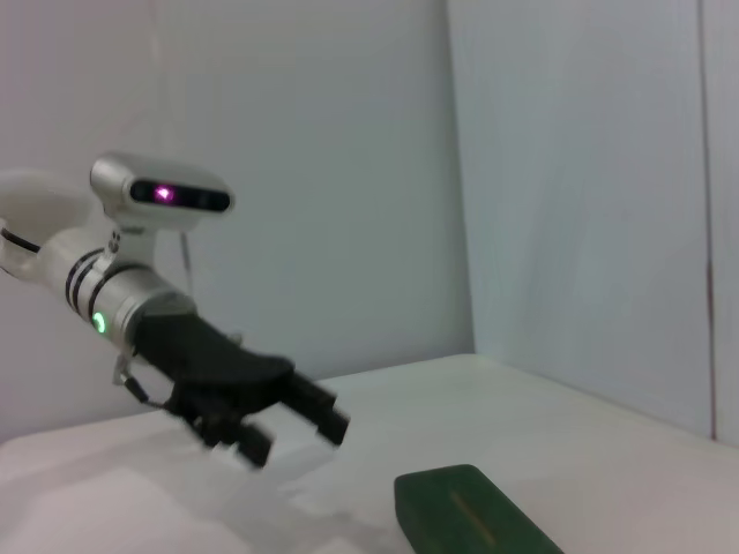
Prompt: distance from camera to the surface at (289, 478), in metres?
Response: 0.593

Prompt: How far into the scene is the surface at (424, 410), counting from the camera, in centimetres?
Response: 73.1

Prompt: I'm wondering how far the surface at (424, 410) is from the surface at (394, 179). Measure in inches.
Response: 12.0

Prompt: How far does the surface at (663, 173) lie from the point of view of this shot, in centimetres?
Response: 58.3

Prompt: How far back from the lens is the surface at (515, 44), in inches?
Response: 28.3

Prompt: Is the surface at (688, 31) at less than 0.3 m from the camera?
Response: No

